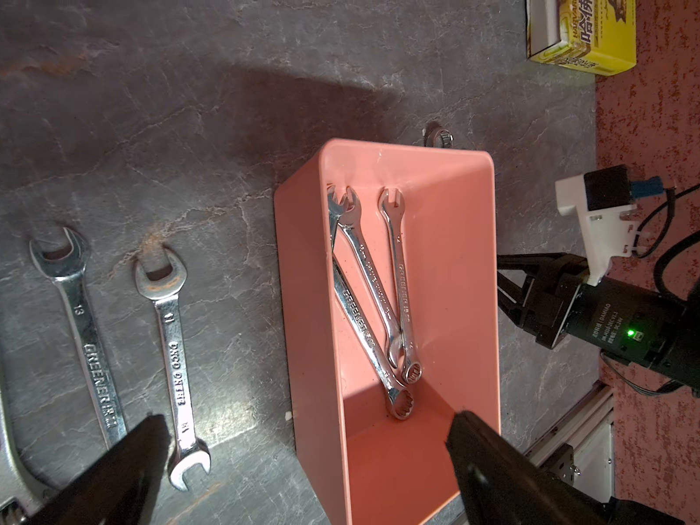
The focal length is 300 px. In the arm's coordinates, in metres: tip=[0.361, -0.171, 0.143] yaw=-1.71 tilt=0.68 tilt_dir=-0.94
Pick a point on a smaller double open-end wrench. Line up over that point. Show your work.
Smaller double open-end wrench: pixel (174, 355)
Where the gripper would land: (217, 333)
Offset right in the image: about -0.028 m
Offset up in the image: about -0.009 m
Image right, in the arm's axes = (cos(yaw), sin(yaw)) = (cos(-1.71), sin(-1.71)) = (-0.139, -0.990)
Image up, in the arm's axes = (-sin(yaw), cos(yaw)) = (0.990, -0.139)
Move = offset right * image right + offset up * image up = -0.028 * (-0.139, -0.990) + (-0.009) * (0.990, -0.139) = (-0.005, 0.029) m
Target = tip + move = (0.361, -0.171) + (-0.005, 0.029) = (0.356, -0.142) m
Length of the move = sqrt((-0.005)^2 + 0.029^2) = 0.029 m
Lined up before the move (within 0.02 m)? 0.029 >= 0.02, so no
